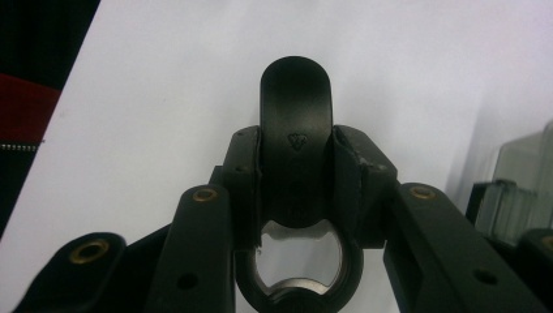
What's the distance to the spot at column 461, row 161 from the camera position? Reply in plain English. Roughly 13.9 cm from the viewpoint.
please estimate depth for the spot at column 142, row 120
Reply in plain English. About 16.6 cm.
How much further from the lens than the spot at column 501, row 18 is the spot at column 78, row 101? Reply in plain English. The spot at column 78, row 101 sits 2.6 cm further back.
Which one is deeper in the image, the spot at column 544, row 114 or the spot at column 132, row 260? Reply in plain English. I think the spot at column 544, row 114.
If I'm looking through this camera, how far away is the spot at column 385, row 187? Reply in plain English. About 7.4 cm from the camera.
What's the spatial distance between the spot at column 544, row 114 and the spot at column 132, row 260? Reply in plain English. My estimate is 18.4 cm.
